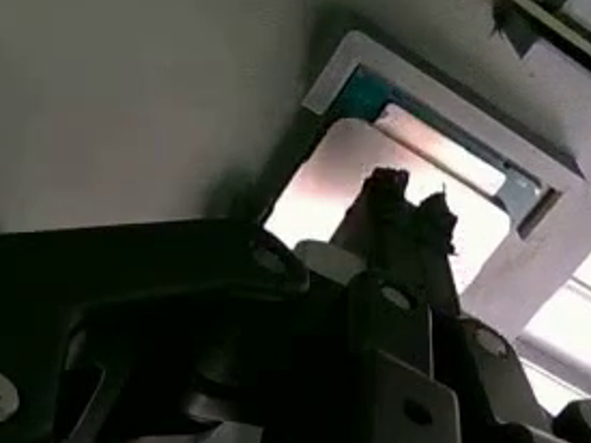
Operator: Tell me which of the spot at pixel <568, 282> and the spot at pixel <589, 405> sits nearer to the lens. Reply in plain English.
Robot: The spot at pixel <589, 405>.
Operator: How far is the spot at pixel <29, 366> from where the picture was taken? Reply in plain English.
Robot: 3.2 inches from the camera.
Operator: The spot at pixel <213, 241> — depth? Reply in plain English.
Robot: I'd say 4.5 inches.
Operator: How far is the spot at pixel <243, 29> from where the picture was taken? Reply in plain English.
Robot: Depth: 6.8 inches.
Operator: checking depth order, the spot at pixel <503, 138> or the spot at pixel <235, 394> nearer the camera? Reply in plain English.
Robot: The nearer one is the spot at pixel <235, 394>.
